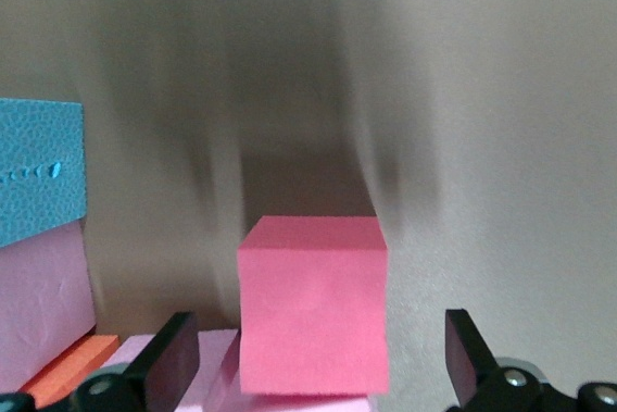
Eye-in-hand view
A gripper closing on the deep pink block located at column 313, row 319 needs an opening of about 6 cm.
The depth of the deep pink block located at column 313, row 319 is 16 cm.
